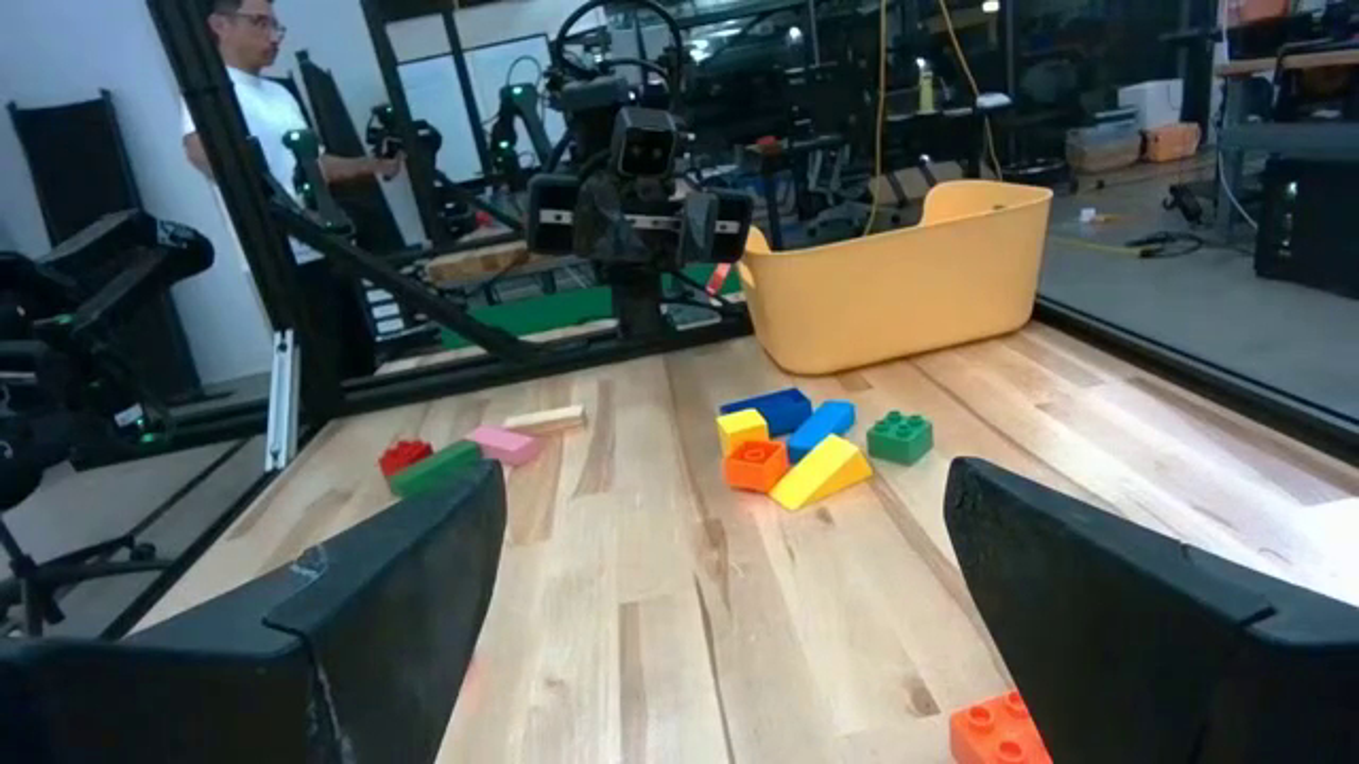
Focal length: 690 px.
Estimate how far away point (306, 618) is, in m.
0.060
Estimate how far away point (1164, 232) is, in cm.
321.5
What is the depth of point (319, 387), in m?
0.744
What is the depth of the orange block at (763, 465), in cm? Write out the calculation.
Actual size ≈ 4.2 cm
Endpoints: (725, 465), (788, 465)
Apparent size = 788 - 725 = 63 px
Depth = focal length × actual size / apparent size = 690 × 4.2 / 63 = 46.0 cm
